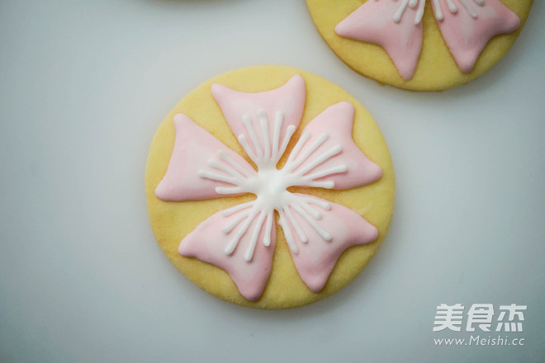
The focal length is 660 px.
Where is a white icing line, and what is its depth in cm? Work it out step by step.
Pixel: (254, 238)
Edge pixels: (247, 261), (263, 211)
Size in pixels = √((263 - 247)² + (261 - 211)²) = 52 px
Physical size ≈ 1.3 cm
Depth = focal length · physical size / size in pixels = 660 · 1.3 / 52 = 16.5 cm
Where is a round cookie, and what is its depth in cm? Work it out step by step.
Pixel: (269, 187)
Edge pixels: (148, 157), (390, 217)
Size in pixels = √((390 - 148)² + (217 - 157)²) = 249 px
Physical size ≈ 6.1 cm
Depth = focal length · physical size / size in pixels = 660 · 6.1 / 249 = 16.2 cm
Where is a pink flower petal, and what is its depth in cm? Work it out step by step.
Pixel: (195, 163)
Edge pixels: (181, 200), (207, 131)
Size in pixels = √((207 - 181)² + (200 - 131)²) = 74 px
Physical size ≈ 1.8 cm
Depth = focal length · physical size / size in pixels = 660 · 1.8 / 74 = 16.1 cm
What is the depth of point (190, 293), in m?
0.172
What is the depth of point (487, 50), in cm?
17.1
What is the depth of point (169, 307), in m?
0.172
